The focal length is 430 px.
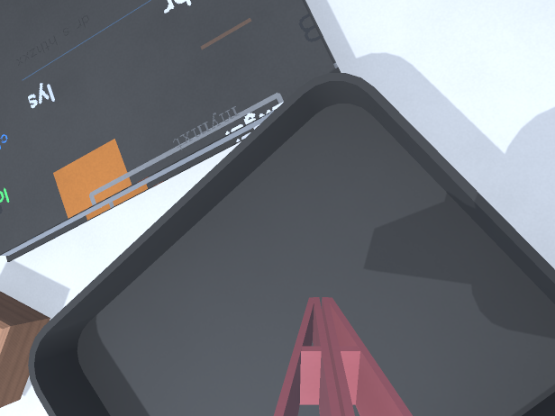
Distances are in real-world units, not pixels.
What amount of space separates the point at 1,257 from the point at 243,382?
0.356 ft

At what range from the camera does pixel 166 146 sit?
14.3 cm

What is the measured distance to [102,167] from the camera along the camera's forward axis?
0.486 ft

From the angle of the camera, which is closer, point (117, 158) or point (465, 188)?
point (465, 188)

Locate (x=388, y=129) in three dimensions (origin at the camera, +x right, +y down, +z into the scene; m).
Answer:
(0.033, -0.023, 0.129)

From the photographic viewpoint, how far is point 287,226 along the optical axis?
13.8 centimetres

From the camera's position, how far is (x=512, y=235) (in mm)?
104

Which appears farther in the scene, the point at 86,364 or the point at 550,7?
the point at 86,364

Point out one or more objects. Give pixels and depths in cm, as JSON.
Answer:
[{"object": "tray", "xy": [294, 240], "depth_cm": 13.7}]

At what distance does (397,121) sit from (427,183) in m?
0.025

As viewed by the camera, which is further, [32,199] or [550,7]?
[32,199]

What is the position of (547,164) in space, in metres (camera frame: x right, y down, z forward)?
(0.077, -0.012, 0.123)

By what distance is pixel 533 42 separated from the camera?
127 millimetres

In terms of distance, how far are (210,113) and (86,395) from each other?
0.339 ft

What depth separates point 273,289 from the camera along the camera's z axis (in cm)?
13.7

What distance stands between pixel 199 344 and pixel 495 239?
0.095 meters

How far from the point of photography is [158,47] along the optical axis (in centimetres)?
14.7

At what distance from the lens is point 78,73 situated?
154 mm
